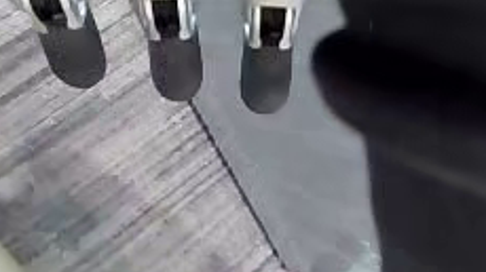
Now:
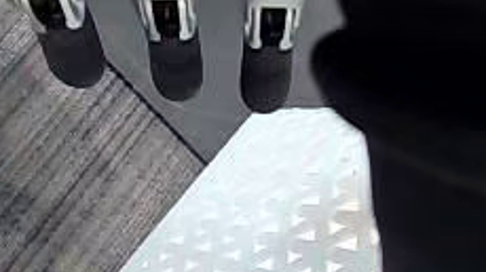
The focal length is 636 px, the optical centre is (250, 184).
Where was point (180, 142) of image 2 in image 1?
[244, 204]
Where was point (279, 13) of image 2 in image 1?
on the gripper
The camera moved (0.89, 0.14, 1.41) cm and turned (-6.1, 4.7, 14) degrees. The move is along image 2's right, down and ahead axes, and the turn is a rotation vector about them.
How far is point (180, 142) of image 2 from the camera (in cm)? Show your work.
Match in image 1: (244, 204)
Lens distortion: small
Corrected for the turn = (244, 204) rotated by (6.1, -4.7, -14) degrees = (189, 144)
Parallax in x = 189 - 180 = 9 px, too small to triangulate
Depth by eye ≈ 78.5 cm
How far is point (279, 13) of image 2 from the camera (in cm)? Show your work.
Match in image 1: it moves with the camera, so can't triangulate
Depth by eye ≈ 14.5 cm
